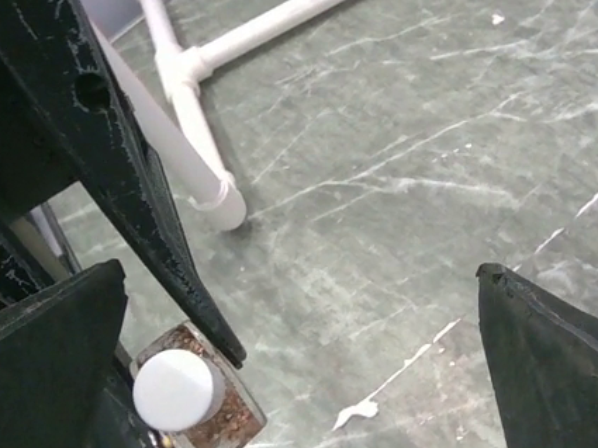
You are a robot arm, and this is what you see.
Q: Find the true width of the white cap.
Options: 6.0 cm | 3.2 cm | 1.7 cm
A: 1.7 cm
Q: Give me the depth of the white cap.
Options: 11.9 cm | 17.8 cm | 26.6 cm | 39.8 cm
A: 11.9 cm
